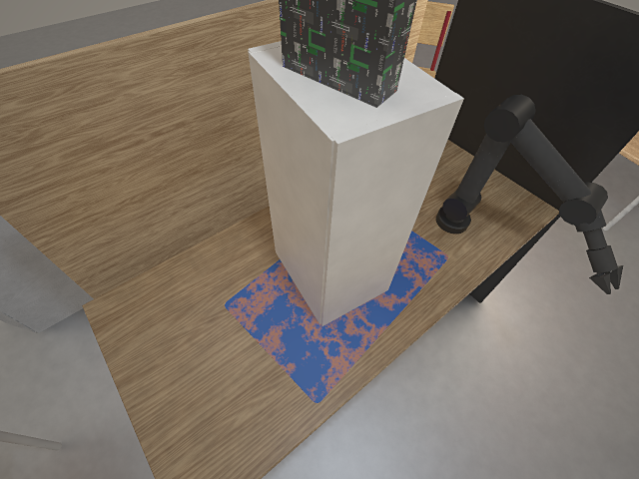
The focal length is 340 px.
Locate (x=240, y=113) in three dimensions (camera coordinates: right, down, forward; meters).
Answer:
(-0.247, -0.393, 1.063)

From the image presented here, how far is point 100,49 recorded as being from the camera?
73.4 centimetres

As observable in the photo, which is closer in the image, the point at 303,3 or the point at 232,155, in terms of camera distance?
the point at 303,3

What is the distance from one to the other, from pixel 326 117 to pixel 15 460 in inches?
72.06

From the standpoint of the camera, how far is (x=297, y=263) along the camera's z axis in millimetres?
904

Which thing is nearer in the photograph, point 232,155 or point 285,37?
point 285,37

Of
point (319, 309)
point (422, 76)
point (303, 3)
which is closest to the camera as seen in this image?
point (303, 3)

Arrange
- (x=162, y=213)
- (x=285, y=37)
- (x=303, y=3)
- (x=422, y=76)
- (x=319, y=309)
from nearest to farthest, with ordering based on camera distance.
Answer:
1. (x=303, y=3)
2. (x=285, y=37)
3. (x=422, y=76)
4. (x=319, y=309)
5. (x=162, y=213)

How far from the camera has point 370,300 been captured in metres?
1.002

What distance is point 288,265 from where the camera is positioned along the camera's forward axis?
101.2cm

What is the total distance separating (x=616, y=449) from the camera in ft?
4.706

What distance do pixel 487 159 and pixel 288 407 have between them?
2.709 ft

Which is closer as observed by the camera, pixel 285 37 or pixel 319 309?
pixel 285 37

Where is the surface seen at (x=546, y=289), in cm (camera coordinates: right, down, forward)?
(124.9, 27.7, 188.0)

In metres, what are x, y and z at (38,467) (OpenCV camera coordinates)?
(-1.107, 0.898, 1.347)

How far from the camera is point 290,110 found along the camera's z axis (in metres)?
0.537

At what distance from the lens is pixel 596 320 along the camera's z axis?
1.779 metres

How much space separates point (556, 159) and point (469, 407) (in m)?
1.155

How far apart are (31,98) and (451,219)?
3.766ft

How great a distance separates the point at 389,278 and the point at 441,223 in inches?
13.16

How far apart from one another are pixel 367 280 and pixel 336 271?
0.167 m

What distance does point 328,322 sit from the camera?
958mm

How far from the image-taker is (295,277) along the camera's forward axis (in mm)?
994
